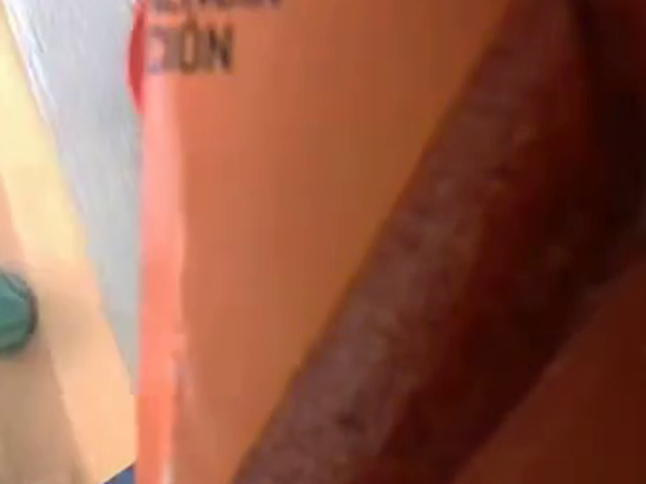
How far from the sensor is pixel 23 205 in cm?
44.3

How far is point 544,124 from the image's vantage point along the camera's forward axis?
5.6 cm

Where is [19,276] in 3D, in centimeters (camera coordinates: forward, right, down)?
(43.2, -22.2, 2.5)

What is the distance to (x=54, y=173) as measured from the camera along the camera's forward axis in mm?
449

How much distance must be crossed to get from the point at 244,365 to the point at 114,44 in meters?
0.47

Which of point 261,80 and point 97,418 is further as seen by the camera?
point 97,418

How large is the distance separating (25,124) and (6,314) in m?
0.16

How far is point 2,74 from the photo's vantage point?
46.6cm

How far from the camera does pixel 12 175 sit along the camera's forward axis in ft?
1.47

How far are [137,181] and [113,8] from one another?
143mm

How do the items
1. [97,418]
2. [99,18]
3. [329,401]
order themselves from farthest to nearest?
[99,18] > [97,418] > [329,401]

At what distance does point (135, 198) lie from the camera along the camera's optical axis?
446mm

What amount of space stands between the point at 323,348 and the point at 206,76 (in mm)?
26

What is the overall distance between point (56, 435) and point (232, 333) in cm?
41.6

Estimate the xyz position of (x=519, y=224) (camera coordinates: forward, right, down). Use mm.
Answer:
(56, 17, -1)

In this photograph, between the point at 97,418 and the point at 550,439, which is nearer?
the point at 550,439

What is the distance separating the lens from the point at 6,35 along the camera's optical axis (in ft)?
1.55

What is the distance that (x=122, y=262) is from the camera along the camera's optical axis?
0.43m

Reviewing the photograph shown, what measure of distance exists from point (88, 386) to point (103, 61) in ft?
0.81

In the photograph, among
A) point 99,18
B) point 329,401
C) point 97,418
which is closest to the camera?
point 329,401

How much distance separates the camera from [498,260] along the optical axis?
0.06 metres

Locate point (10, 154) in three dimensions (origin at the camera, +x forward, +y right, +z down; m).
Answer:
(0.452, -0.236, -0.066)

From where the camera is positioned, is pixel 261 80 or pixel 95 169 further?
pixel 95 169
